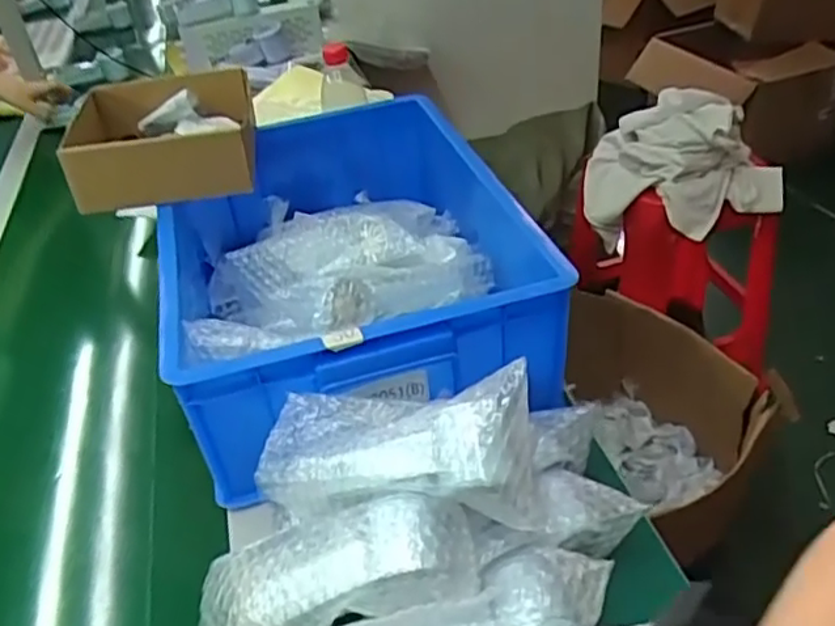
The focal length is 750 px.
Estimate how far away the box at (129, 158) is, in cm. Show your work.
Endpoints: (56, 154), (255, 127)
Real span ~ 22.6 cm
Span in pixels = sqrt((255 - 56)**2 + (154 - 127)**2) = 201 px
Distance = focal length * real span / span in pixels = 750 * 22.6 / 201 = 84.3 cm
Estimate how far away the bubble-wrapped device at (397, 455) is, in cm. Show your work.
Endpoints: (259, 460), (531, 443)
Real span ~ 20.2 cm
Span in pixels = sqrt((531 - 259)**2 + (460 - 443)**2) = 273 px
Distance = focal length * real span / span in pixels = 750 * 20.2 / 273 = 55.5 cm
